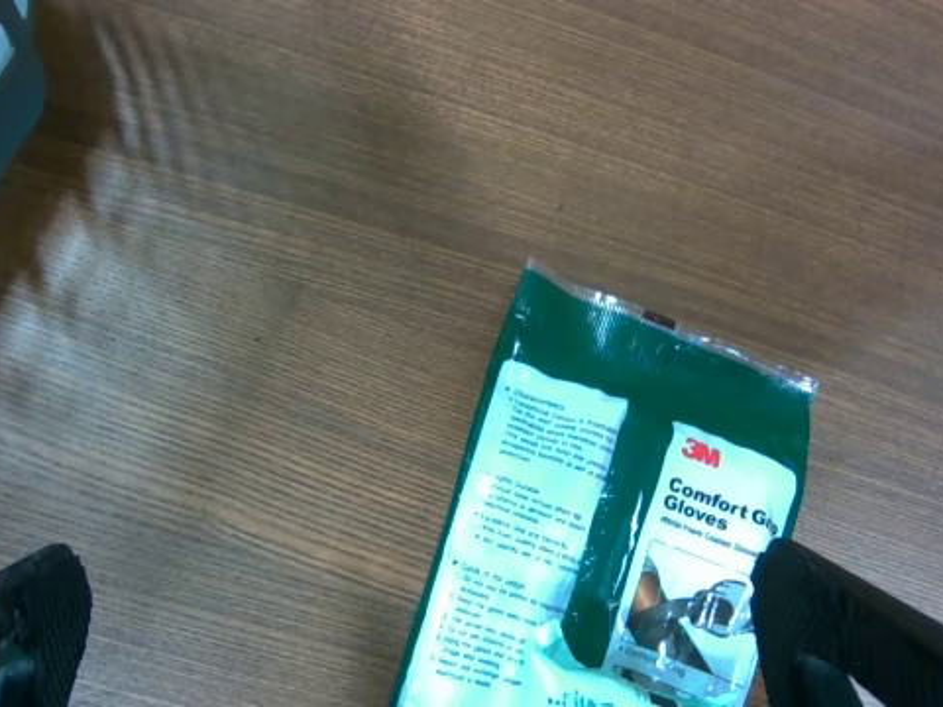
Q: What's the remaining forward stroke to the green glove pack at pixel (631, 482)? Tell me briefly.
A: Roughly 12.5 cm.
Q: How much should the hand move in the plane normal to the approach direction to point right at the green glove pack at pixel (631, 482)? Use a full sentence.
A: The gripper should go 8.0 cm to the right and 7.7 cm down.
